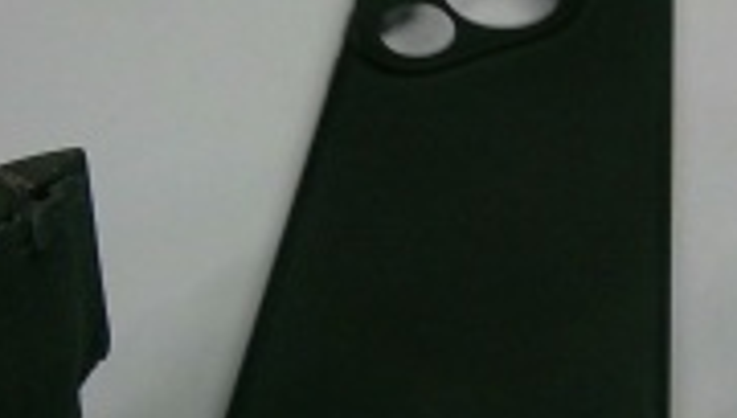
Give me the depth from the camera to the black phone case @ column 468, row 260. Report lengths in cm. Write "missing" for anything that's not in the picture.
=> ~17.2 cm
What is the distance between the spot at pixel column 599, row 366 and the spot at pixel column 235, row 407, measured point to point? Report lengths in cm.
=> ~6.5 cm
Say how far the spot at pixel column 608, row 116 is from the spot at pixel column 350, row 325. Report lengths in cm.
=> ~7.2 cm
